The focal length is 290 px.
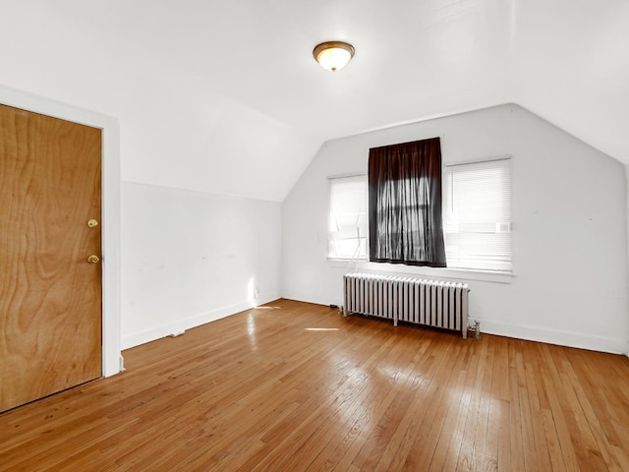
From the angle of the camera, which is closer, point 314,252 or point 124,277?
point 124,277

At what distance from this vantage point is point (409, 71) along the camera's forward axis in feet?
8.45

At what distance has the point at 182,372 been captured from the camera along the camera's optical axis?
261cm

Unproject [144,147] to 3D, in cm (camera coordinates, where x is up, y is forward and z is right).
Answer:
(91, 297, -175)

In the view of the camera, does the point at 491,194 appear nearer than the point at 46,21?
No

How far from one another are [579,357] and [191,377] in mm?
3764

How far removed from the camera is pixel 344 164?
183 inches

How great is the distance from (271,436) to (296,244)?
141 inches

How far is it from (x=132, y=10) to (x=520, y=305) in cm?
450

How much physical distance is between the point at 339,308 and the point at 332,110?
2.86 m

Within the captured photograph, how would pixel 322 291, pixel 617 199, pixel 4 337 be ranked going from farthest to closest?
pixel 322 291 > pixel 617 199 > pixel 4 337

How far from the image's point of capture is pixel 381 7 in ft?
5.95

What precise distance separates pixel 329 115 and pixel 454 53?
5.41 feet

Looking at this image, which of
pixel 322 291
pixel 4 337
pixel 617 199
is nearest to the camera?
pixel 4 337

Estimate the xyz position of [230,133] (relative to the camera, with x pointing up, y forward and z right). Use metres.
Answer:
(1.26, 3.53, -1.03)

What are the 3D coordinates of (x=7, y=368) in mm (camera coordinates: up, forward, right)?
(-934, 2035, -2171)

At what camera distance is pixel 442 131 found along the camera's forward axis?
3816 millimetres

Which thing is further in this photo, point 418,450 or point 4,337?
point 4,337

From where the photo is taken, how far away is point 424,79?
272cm

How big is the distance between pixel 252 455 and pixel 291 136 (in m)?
3.76

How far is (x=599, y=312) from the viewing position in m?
3.03

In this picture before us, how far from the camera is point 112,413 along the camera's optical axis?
202 centimetres

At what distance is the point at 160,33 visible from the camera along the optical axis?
2.04 m
